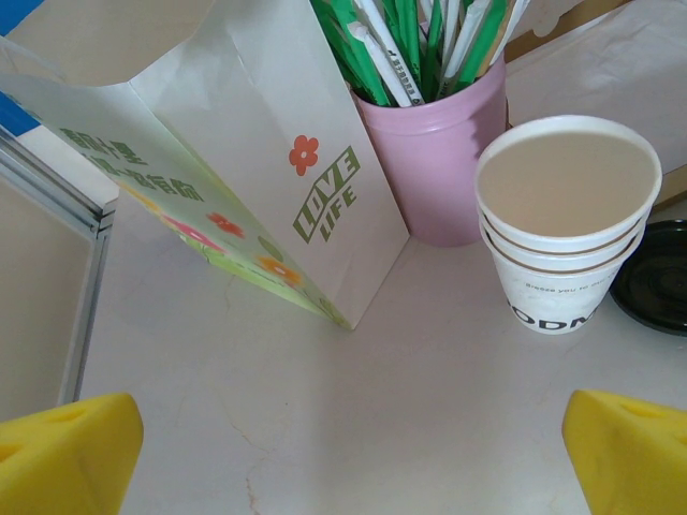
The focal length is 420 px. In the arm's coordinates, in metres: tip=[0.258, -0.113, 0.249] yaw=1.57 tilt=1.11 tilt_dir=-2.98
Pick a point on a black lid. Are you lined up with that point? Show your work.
Black lid: at (649, 284)
Going straight down, the gripper lands at: (464, 514)
Offset right in the picture: about 0.156 m
Offset up in the picture: about 0.134 m
Picture right, in the arm's axes = (cos(yaw), sin(yaw)) = (cos(1.57), sin(1.57)) = (0.001, 1.000)
Picture up, in the arm's axes = (-sin(yaw), cos(yaw)) = (-1.000, 0.001)
Move = offset right * picture right + offset up * picture up = 0.156 * (0.001, 1.000) + 0.134 * (-1.000, 0.001) = (-0.134, 0.156) m
Goal = tip + move = (0.258, -0.113) + (-0.134, 0.156) = (0.124, 0.043) m
Distance to move = sqrt((-0.134)^2 + 0.156^2) = 0.206 m
Lined up (within 0.02 m)? 0.206 >= 0.02, so no
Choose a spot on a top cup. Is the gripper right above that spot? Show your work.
Top cup: at (566, 182)
Going straight down, the gripper lands at: (464, 514)
Offset right in the picture: about 0.092 m
Offset up in the picture: about 0.136 m
Picture right, in the arm's axes = (cos(yaw), sin(yaw)) = (cos(1.57), sin(1.57)) = (0.001, 1.000)
Picture up, in the arm's axes = (-sin(yaw), cos(yaw)) = (-1.000, 0.001)
Move = offset right * picture right + offset up * picture up = 0.092 * (0.001, 1.000) + 0.136 * (-1.000, 0.001) = (-0.136, 0.092) m
Goal = tip + move = (0.258, -0.113) + (-0.136, 0.092) = (0.122, -0.021) m
Distance to move = sqrt((-0.136)^2 + 0.092^2) = 0.164 m
Lined up (within 0.02 m)? 0.164 >= 0.02, so no
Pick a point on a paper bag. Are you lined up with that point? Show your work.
Paper bag: at (213, 106)
Going straight down, the gripper lands at: (464, 514)
Offset right in the picture: about -0.067 m
Offset up in the picture: about 0.149 m
Picture right, in the arm's axes = (cos(yaw), sin(yaw)) = (cos(1.57), sin(1.57)) = (0.001, 1.000)
Picture up, in the arm's axes = (-sin(yaw), cos(yaw)) = (-1.000, 0.001)
Move = offset right * picture right + offset up * picture up = -0.067 * (0.001, 1.000) + 0.149 * (-1.000, 0.001) = (-0.149, -0.067) m
Goal = tip + move = (0.258, -0.113) + (-0.149, -0.067) = (0.109, -0.180) m
Distance to move = sqrt((-0.149)^2 + (-0.067)^2) = 0.163 m
Lined up (within 0.02 m)? 0.163 >= 0.02, so no
